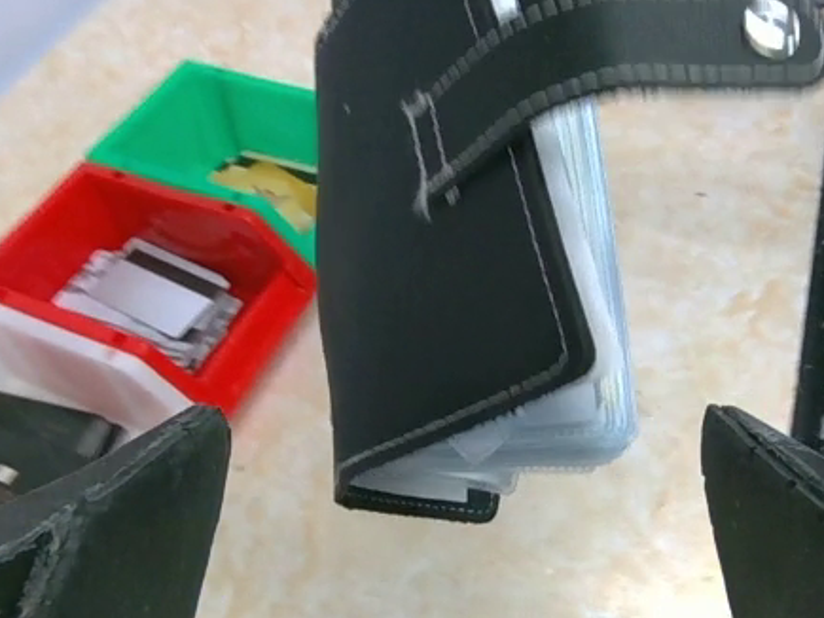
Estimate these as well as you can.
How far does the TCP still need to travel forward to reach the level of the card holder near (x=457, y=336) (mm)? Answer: 11
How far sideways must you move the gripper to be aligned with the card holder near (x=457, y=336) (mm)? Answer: 1 left
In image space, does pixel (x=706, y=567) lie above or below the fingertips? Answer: below
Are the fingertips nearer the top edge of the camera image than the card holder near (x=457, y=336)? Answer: no
